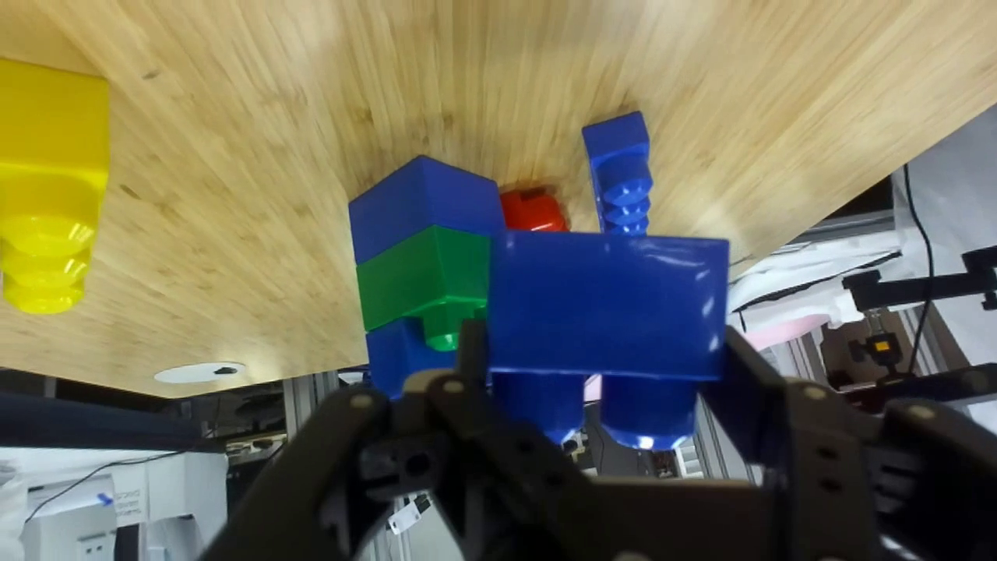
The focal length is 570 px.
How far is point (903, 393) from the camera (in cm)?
56.5
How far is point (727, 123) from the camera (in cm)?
31.9
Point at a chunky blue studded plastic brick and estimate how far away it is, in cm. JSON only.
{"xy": [607, 302], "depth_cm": 14.2}
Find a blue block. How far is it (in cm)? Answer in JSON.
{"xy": [431, 195], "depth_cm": 28.6}
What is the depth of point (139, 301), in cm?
40.8
